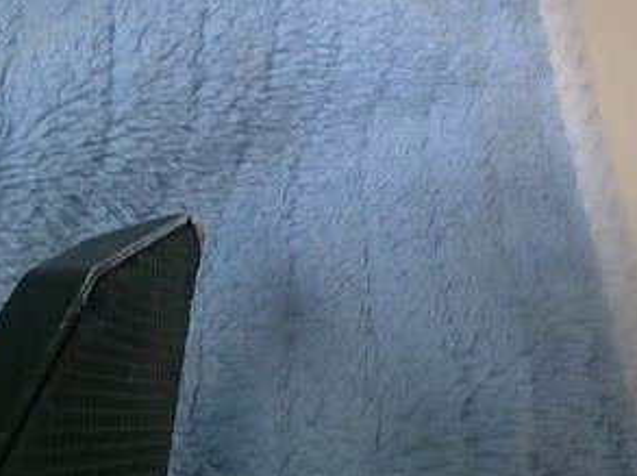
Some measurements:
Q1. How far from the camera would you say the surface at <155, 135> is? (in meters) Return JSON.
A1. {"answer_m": 0.125}

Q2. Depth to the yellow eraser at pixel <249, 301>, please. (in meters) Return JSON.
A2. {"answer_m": null}

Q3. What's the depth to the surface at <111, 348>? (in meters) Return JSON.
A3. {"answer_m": 0.078}

